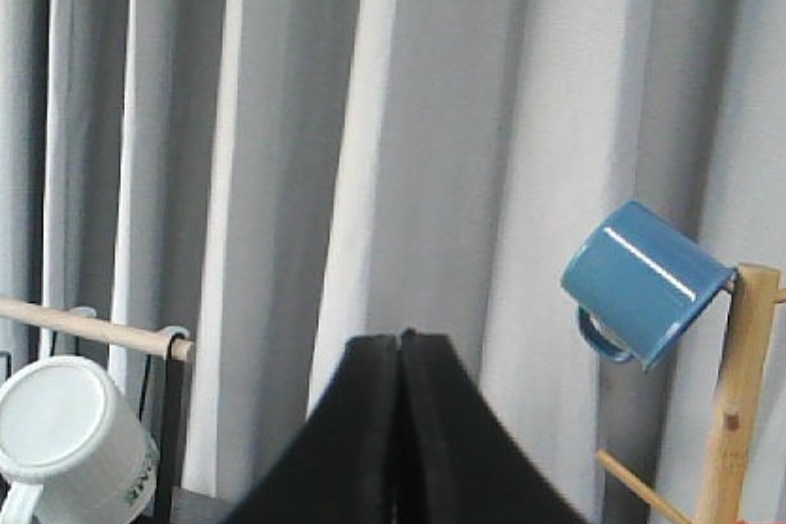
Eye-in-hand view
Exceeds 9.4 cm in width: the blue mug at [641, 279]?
no
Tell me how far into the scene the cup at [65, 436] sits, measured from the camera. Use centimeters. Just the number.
53
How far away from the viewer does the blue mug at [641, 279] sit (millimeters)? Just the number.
489
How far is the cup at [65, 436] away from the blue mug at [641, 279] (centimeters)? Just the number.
33
